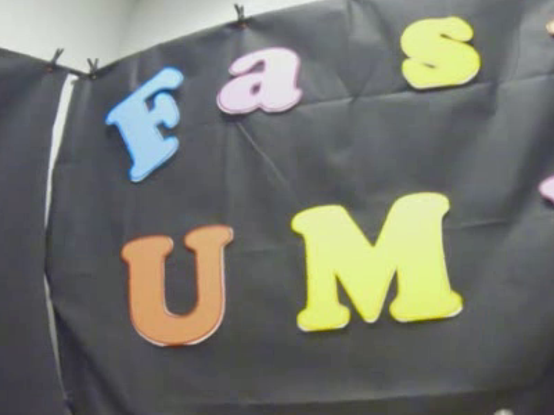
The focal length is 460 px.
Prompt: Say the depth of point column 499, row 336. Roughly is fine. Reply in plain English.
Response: Depth: 77 centimeters.

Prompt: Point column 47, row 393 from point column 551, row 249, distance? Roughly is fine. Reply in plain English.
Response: It comes to 126 centimeters.

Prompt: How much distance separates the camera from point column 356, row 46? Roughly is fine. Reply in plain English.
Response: 115 centimeters.

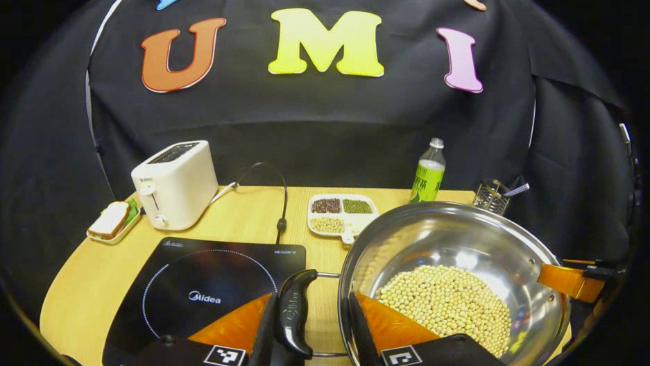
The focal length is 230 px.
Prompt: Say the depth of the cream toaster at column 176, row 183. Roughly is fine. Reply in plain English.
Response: Depth: 35 centimeters.

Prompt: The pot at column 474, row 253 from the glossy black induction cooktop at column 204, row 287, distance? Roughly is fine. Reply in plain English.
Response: It comes to 35 centimeters.

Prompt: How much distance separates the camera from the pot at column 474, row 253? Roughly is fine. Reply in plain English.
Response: 23 centimeters.

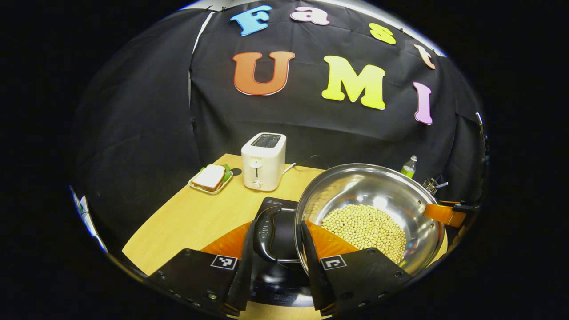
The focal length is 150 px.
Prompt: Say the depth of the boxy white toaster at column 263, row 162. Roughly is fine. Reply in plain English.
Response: Depth: 40 centimeters.

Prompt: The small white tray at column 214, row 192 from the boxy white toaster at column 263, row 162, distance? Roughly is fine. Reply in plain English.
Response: It comes to 19 centimeters.

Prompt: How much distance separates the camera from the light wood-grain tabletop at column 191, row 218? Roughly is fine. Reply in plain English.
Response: 30 centimeters.

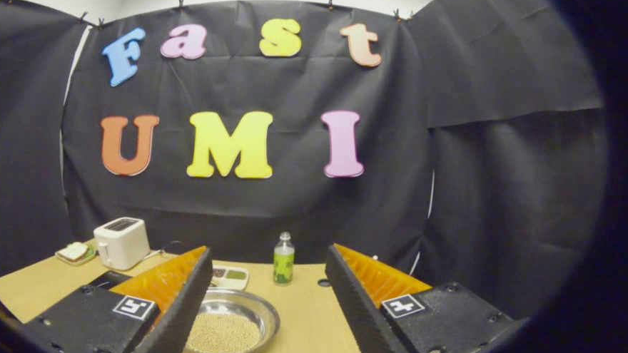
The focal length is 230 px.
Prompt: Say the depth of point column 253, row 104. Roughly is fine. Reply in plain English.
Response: Depth: 89 centimeters.

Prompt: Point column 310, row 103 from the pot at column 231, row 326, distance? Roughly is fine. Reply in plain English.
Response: It comes to 94 centimeters.

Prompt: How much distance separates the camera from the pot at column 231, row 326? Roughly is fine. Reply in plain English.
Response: 41 centimeters.

